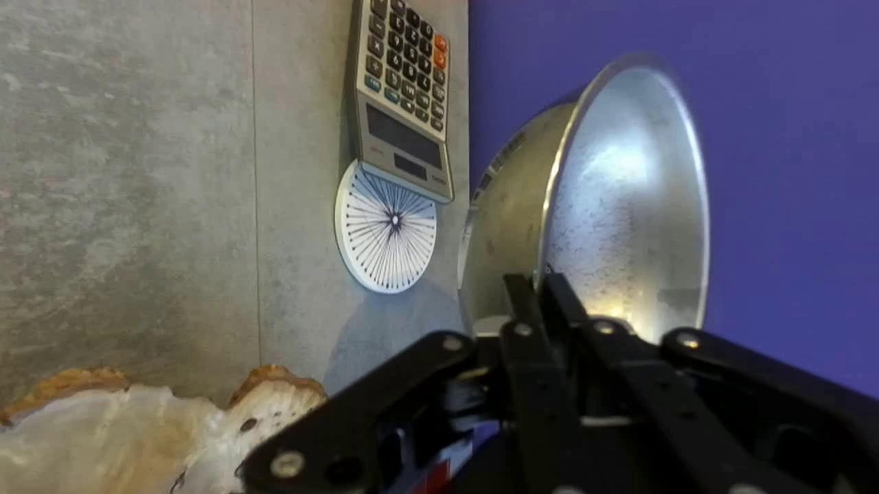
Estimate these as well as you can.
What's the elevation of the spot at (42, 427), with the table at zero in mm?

approximately 27 mm

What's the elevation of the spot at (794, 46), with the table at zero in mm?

approximately 243 mm

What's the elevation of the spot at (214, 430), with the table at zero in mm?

approximately 38 mm

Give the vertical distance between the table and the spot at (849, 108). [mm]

approximately 272 mm

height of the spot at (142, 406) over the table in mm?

approximately 36 mm

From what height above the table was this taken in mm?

approximately 233 mm

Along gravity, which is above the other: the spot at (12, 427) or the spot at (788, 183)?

the spot at (788, 183)

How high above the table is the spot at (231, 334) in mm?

approximately 0 mm

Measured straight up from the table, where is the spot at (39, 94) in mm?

approximately 0 mm

